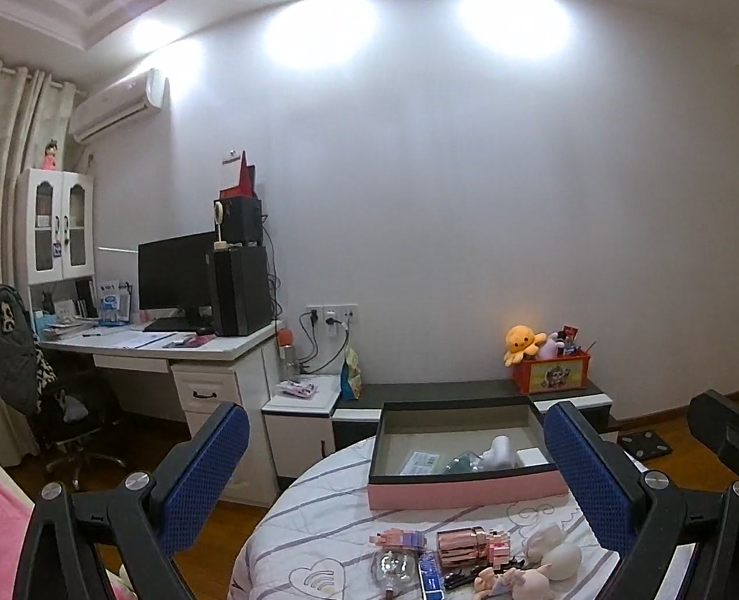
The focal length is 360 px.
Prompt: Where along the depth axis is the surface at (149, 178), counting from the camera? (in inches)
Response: 68.5 in

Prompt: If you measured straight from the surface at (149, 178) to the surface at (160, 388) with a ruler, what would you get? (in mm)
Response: 1281 mm

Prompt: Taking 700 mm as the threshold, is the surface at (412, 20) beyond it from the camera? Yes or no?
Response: Yes

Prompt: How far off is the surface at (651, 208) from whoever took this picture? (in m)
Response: 1.379 m

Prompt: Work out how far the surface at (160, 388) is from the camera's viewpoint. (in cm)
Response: 194.7 cm

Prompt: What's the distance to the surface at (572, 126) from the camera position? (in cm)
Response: 139.8 cm

